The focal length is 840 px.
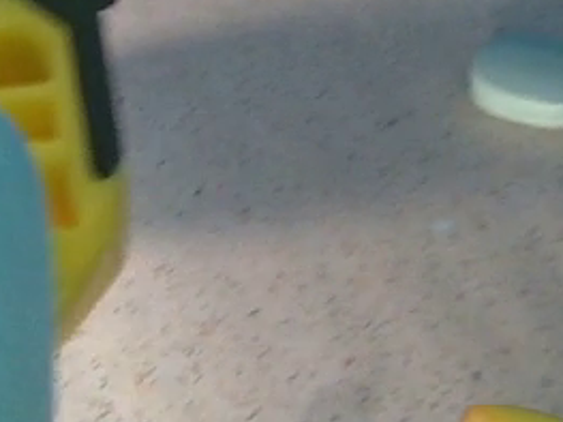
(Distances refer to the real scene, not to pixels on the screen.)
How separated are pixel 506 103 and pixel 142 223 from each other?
0.19m

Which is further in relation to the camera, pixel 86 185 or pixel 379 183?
pixel 379 183

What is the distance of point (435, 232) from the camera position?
0.41 metres

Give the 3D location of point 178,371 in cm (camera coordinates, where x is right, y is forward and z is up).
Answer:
(-4.7, 37.8, -7.1)

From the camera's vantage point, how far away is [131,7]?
50.5 cm

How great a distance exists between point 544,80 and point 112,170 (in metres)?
0.33

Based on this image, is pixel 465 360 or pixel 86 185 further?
pixel 465 360

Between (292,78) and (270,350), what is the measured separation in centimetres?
15.8

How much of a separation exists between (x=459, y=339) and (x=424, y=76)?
0.487 ft

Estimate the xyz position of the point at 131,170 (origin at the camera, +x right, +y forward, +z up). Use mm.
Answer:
(-80, 439, 21)

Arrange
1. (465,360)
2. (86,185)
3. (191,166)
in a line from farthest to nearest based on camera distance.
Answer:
(191,166), (465,360), (86,185)

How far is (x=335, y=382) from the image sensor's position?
1.218 feet

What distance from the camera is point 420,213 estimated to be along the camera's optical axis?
41.3cm

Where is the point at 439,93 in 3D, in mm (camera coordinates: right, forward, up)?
(81, 450, 62)

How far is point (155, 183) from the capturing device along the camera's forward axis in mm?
434

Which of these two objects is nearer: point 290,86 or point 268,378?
point 268,378

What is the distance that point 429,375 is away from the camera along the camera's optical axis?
0.37 meters

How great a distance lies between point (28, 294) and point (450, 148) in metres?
0.35

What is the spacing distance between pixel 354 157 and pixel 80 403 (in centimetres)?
17.9

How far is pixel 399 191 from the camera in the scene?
419 millimetres

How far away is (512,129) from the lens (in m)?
0.43

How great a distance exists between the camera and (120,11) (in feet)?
1.66

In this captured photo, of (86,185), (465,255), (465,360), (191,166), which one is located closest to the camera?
(86,185)
